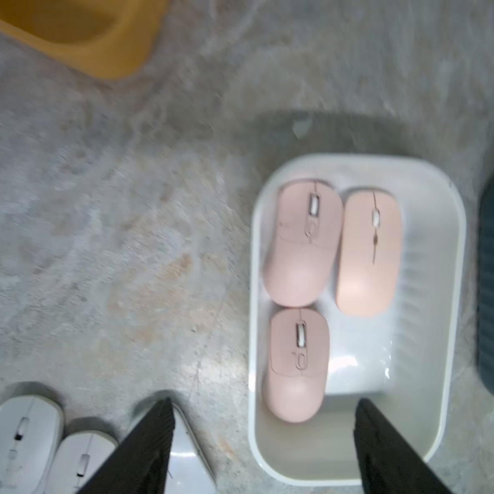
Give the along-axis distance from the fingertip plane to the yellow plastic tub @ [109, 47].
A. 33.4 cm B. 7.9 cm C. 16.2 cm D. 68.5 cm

C.

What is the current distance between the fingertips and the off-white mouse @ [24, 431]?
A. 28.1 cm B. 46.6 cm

A.

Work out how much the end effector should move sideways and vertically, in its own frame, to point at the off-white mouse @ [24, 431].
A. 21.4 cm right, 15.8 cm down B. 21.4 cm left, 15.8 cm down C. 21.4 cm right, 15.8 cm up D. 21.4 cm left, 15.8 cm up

B.

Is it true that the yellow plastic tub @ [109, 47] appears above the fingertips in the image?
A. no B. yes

B.

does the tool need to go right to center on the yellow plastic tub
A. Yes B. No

B.

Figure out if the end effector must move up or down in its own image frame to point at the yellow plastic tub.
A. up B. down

A.

